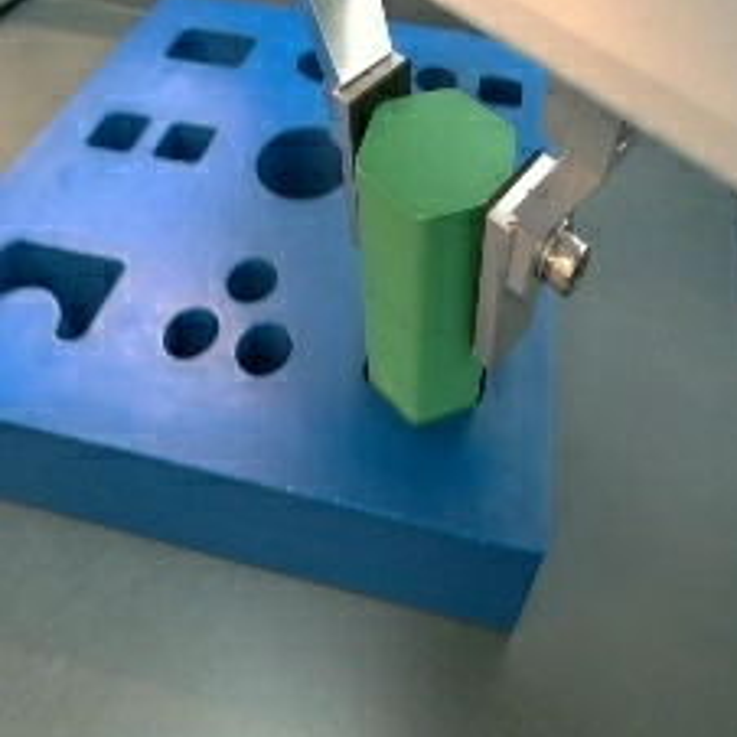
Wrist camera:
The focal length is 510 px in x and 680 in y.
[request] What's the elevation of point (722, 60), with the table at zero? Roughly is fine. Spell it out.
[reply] Sixteen centimetres.
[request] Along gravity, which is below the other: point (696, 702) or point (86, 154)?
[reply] Point (696, 702).
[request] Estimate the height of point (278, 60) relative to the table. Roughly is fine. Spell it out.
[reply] Five centimetres.
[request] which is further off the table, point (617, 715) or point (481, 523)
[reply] Point (481, 523).
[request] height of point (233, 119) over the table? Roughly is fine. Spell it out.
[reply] Five centimetres.
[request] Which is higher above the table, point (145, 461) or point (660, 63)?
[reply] Point (660, 63).
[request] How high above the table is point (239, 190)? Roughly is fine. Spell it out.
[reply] Five centimetres.
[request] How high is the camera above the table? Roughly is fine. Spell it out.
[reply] Eighteen centimetres.
